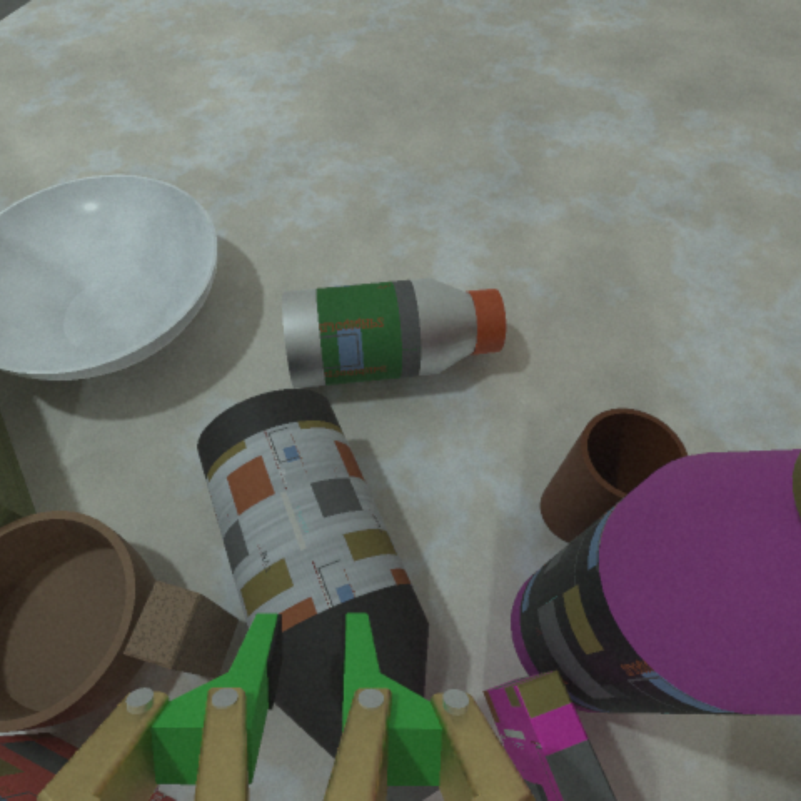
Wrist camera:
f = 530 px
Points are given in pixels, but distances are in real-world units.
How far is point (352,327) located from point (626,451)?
approximately 118 millimetres
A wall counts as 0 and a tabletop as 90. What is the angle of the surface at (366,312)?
approximately 76°
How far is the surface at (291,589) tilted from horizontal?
approximately 20°
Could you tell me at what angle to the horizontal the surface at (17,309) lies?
approximately 39°
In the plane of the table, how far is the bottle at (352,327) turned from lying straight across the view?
approximately 8°
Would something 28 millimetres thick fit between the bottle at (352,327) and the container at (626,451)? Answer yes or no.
yes
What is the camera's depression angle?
approximately 60°
